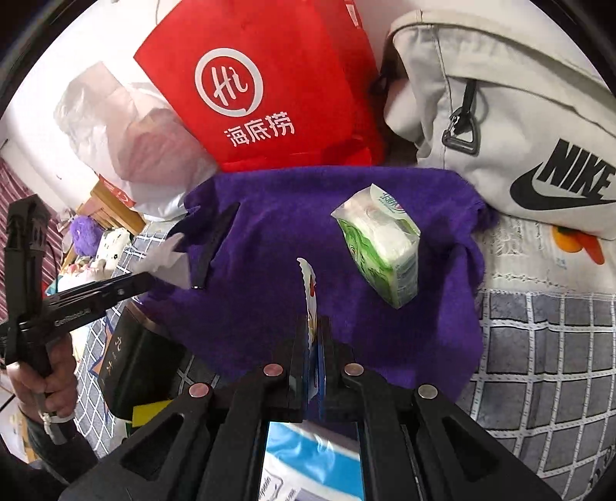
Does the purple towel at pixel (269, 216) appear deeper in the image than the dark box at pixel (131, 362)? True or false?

True.

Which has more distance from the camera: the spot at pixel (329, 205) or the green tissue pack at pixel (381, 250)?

Farther: the spot at pixel (329, 205)

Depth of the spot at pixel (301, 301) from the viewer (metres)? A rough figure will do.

That's 0.20 m.

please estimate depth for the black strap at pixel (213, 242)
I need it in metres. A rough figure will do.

About 0.28 m.

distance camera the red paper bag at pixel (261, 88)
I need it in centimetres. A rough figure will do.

Its depth is about 17 cm.

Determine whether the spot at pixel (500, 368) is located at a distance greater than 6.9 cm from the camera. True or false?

True.

